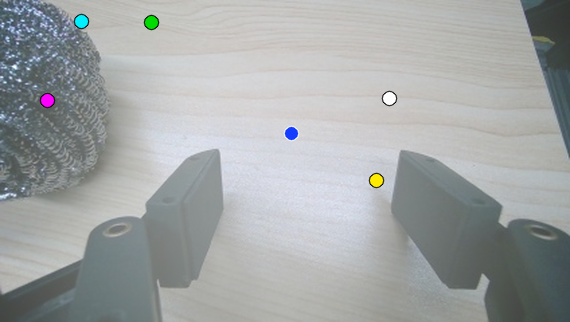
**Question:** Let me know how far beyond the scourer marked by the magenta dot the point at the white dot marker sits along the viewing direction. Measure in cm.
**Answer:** 4.8

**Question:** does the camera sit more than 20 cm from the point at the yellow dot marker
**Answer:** no

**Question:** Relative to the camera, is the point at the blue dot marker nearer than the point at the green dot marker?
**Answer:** yes

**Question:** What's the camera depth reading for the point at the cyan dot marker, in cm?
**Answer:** 15.7

